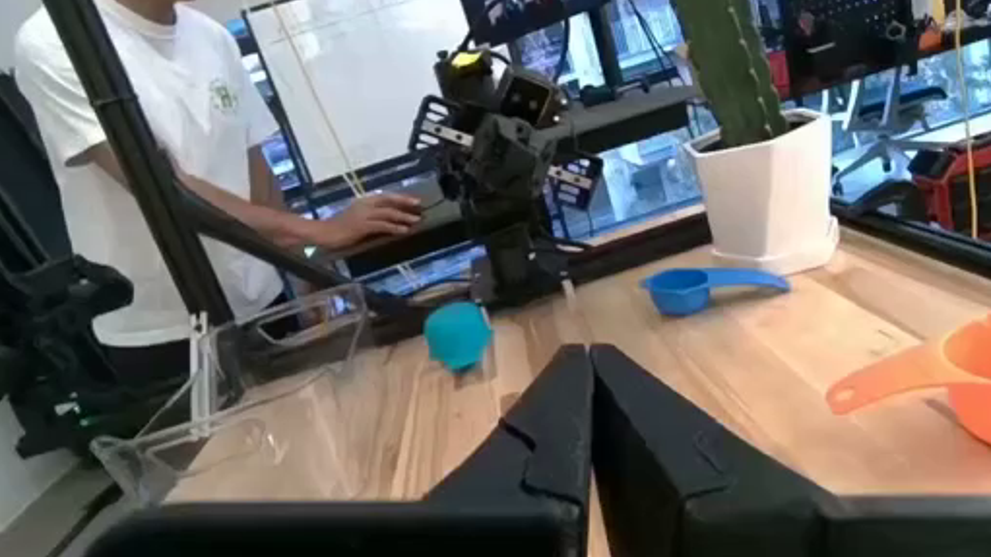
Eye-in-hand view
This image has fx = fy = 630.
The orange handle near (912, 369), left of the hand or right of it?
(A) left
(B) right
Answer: B
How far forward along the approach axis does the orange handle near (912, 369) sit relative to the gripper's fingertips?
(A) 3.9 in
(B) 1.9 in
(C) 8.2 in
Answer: C
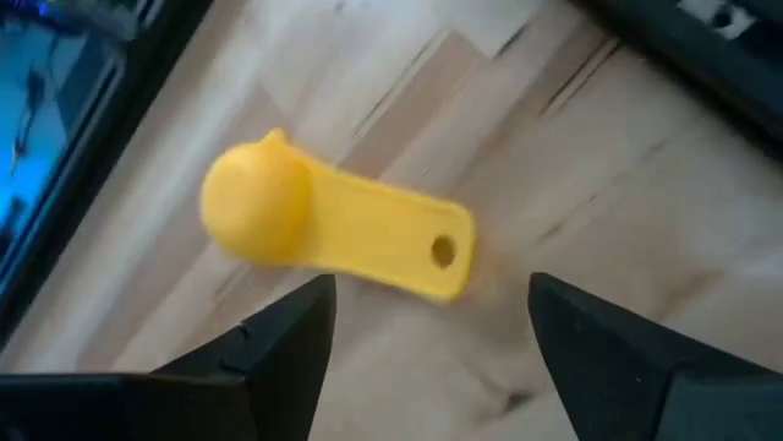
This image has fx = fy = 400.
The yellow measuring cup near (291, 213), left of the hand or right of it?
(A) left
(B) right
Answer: A
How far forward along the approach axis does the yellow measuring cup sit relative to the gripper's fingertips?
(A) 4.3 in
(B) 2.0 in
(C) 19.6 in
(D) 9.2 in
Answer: B
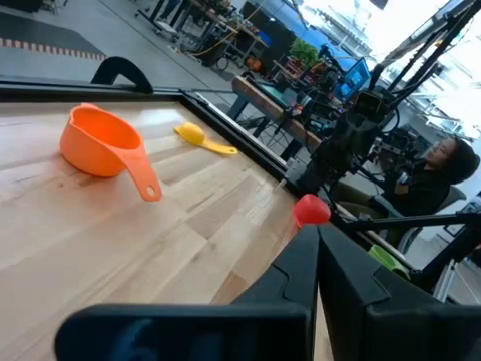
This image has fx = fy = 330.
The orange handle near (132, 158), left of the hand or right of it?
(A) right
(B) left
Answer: B
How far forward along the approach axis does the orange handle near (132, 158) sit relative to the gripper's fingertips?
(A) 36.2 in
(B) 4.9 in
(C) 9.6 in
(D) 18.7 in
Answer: C
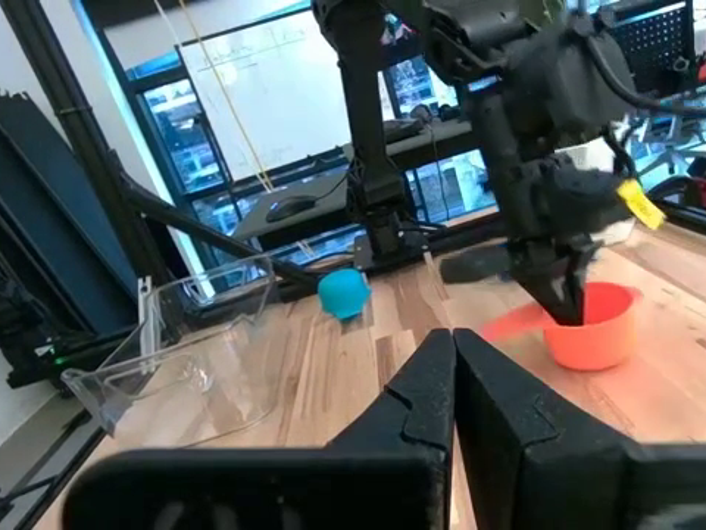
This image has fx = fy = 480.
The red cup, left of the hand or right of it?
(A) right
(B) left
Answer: A
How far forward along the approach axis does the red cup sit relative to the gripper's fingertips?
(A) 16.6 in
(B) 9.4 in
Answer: B
